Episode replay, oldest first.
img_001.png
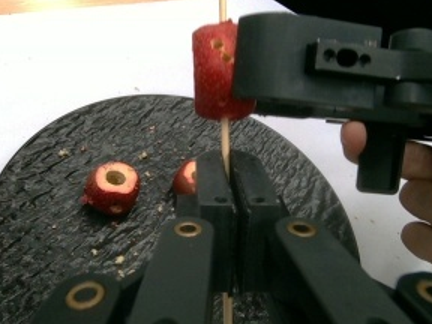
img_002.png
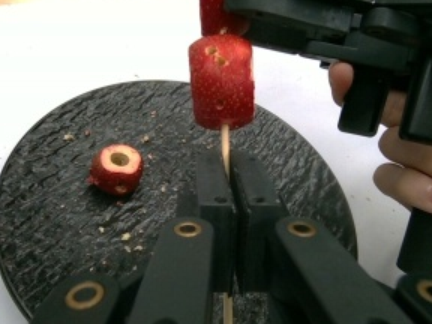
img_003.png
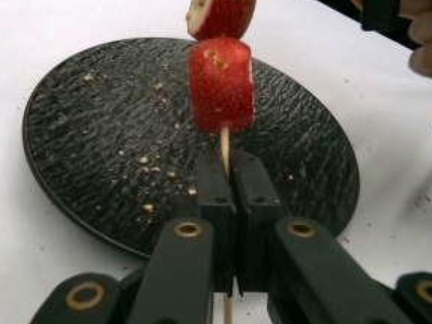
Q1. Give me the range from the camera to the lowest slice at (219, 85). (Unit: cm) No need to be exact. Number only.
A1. 9

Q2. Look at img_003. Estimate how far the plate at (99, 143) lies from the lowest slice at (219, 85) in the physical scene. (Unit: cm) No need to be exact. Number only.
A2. 12

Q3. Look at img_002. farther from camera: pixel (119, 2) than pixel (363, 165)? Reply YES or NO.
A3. YES

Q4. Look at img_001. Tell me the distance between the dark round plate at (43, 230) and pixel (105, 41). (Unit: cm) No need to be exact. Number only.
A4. 23

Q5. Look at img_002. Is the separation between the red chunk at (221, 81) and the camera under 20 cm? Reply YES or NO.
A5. YES

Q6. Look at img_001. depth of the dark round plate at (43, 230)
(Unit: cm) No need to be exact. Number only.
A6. 16

